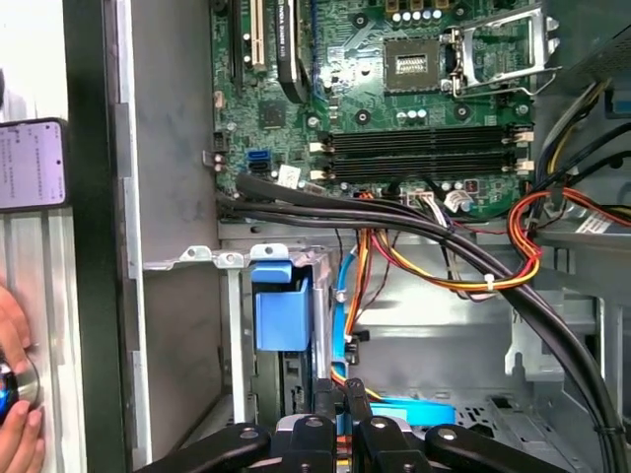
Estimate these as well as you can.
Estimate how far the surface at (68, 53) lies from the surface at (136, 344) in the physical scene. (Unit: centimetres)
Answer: 12.8
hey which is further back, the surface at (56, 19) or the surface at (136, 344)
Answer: surface at (56, 19)
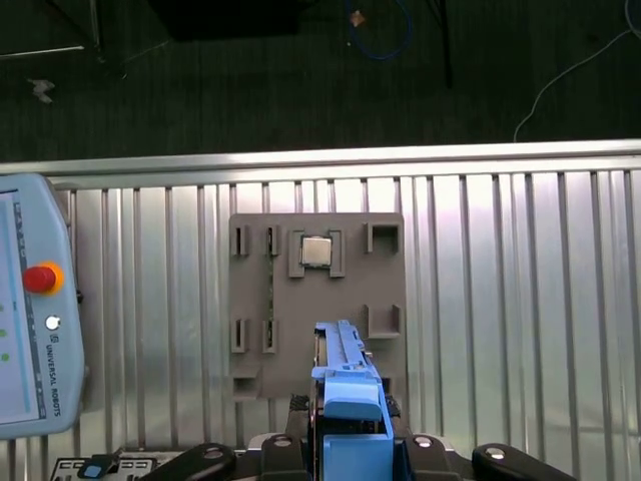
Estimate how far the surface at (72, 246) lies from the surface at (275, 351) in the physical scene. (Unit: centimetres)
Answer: 28.2
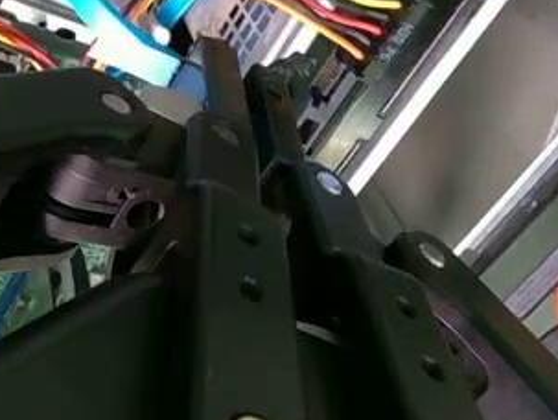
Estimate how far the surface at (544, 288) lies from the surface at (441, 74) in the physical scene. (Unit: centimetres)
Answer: 40.5
